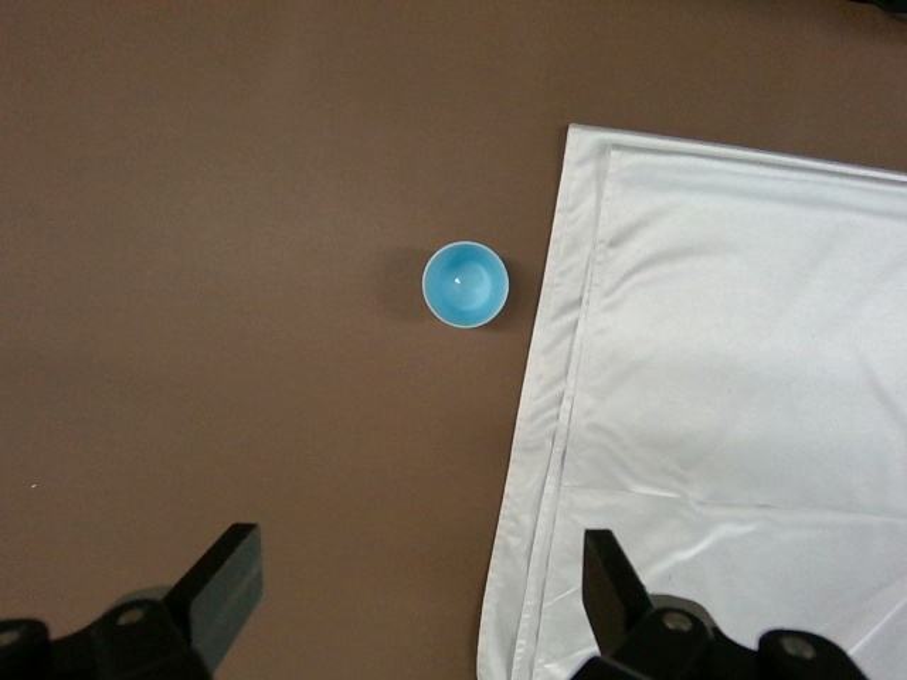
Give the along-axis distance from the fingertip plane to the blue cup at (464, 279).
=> Something like 41.3 centimeters.
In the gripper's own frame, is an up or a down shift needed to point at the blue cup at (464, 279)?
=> Go up.
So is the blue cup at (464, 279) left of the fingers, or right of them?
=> Right, I think.
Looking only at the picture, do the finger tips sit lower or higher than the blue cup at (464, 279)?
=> In the picture, the finger tips appear lower than the blue cup at (464, 279).
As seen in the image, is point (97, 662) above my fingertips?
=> No.
